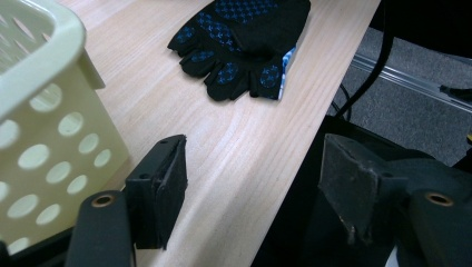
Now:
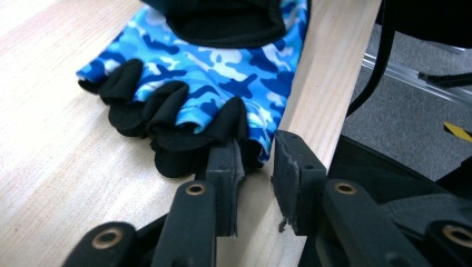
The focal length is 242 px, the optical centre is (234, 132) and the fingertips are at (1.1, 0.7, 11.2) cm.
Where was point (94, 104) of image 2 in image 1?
[171, 56]
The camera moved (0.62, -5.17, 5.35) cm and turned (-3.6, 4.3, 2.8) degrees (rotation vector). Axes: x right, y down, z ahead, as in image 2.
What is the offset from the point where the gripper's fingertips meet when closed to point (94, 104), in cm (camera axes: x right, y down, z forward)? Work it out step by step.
In image 1: (171, 56)
Lens distortion: small
With the camera's turn undone = (171, 56) rotated by (3.6, -4.3, -2.8) degrees = (145, 41)
Parallax in y = 41 - 104 = -63 px
Pixels from centre = 41 - 132 = -91 px
Depth = (focal length * move down - pixels from centre * move ahead) / parallax = (242 * (-5.17) - (-91) * 5.35) / (-63) = (-1251.14 - (-486.85)) / (-63) = -764.29 / (-63) = 12.1 cm
Right of the camera = (x - centre x) * depth / focal length = (94 - 234) * 12.1 / 242 = -7.0 cm
Down from the camera = (y - centre y) * depth / focal length = (104 - 132) * 12.1 / 242 = -1.4 cm
Offset = (right, down, depth) - fingertips = (-7.0, -1.4, 12.1) - (1.1, 0.7, 11.2) = (-8.1, -2.1, 0.9) cm
Between the fingers? no
